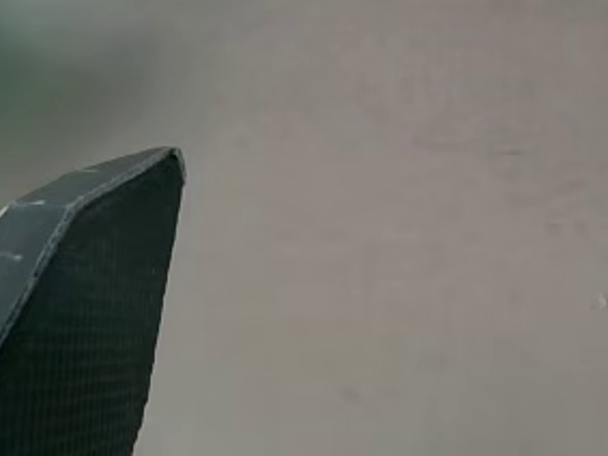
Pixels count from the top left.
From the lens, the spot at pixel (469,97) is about 24.2 cm away.
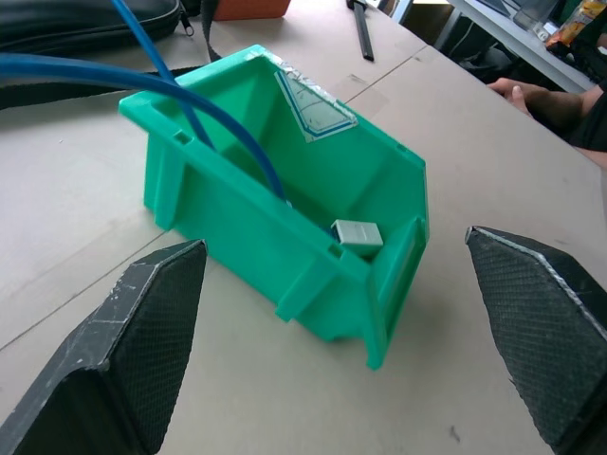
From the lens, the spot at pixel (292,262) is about 18.8 cm away.
